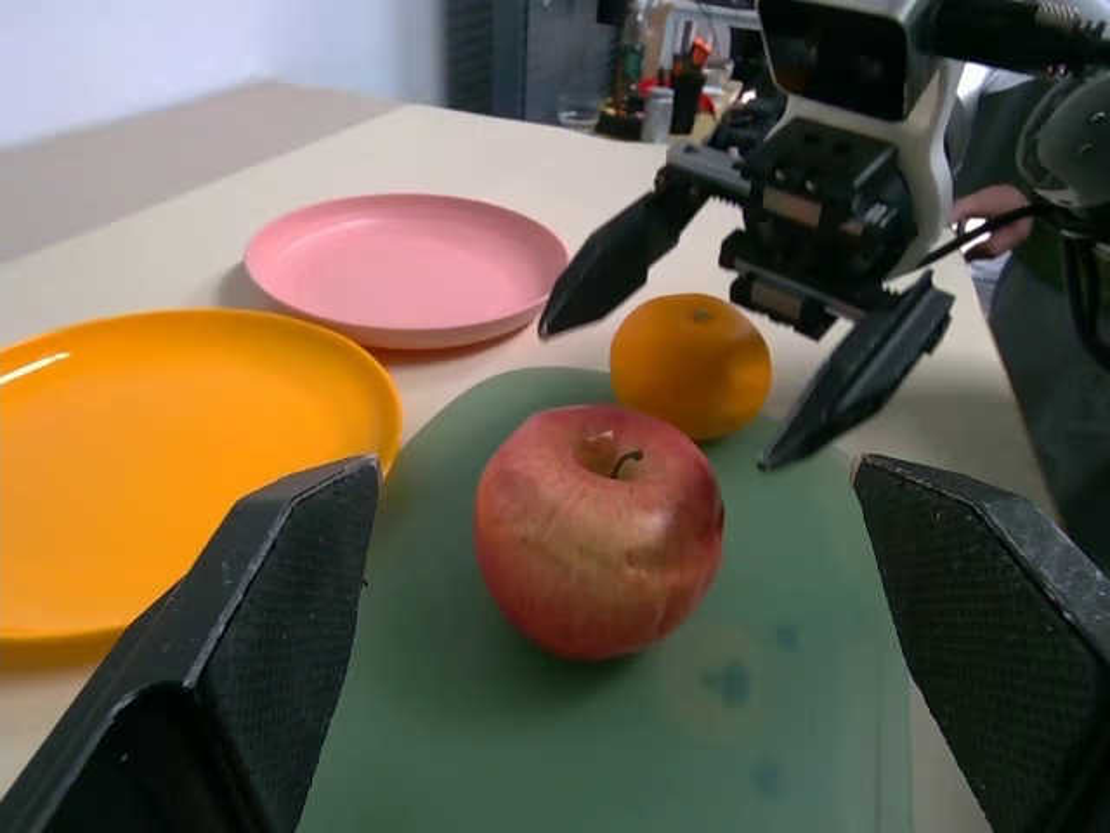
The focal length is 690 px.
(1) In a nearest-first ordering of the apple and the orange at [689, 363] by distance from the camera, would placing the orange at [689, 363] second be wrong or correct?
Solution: correct
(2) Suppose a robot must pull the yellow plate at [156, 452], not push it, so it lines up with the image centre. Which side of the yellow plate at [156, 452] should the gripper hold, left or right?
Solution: right
